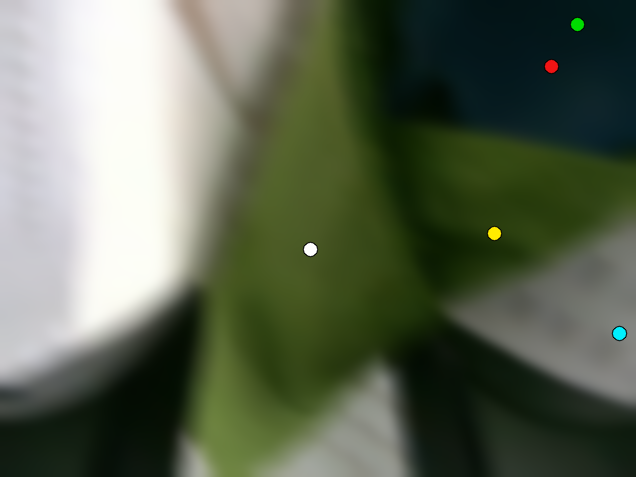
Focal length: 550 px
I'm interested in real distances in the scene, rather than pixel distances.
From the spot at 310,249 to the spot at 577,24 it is 6.6 centimeters.
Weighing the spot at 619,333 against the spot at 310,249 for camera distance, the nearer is the spot at 310,249.
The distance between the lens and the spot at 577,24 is 10.0 centimeters.
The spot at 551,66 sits 10.5 centimeters from the camera.
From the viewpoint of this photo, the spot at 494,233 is 11.5 centimeters away.
